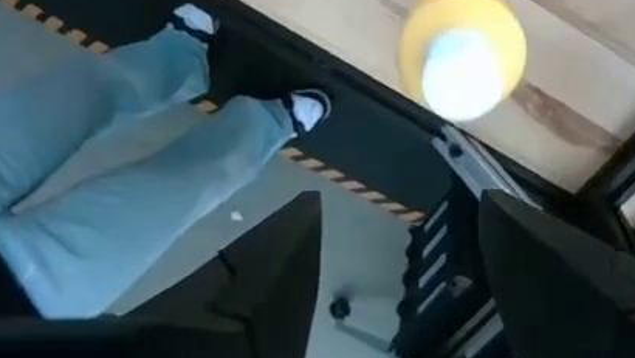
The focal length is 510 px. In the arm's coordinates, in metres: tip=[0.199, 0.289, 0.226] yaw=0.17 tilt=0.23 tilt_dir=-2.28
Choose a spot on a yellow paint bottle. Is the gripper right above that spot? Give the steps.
Yellow paint bottle: pixel (460, 39)
Where the gripper would land: (434, 84)
Offset right in the image ≈ 0.007 m
Offset up in the image ≈ 0.014 m
Image right, in the arm's axes = (cos(yaw), sin(yaw)) = (cos(0.17), sin(0.17)) = (0.986, 0.169)
Image up, in the arm's axes = (-sin(yaw), cos(yaw)) = (-0.169, 0.986)
Move = offset right × image right + offset up × image up = 0.007 × (0.986, 0.169) + 0.014 × (-0.169, 0.986) = (0.005, 0.015) m
Target = tip + move = (0.199, 0.289) + (0.005, 0.015) = (0.204, 0.304) m
Distance to move = √(0.005² + 0.015²) = 0.016 m
Lined up (within 0.02 m)? 0.016 < 0.02, so yes
